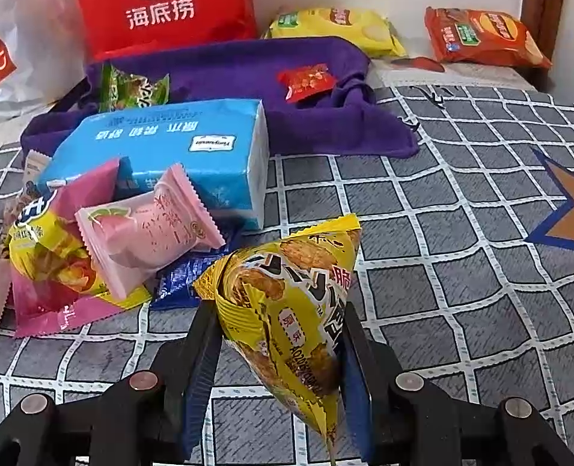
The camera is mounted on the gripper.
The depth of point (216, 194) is 8.5 in.
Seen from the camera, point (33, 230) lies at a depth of 6.5 in.
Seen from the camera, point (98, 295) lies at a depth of 7.8 in.
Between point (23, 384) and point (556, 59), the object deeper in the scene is point (556, 59).
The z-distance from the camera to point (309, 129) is 11.1 in.
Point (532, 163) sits 10.7 in from the camera.
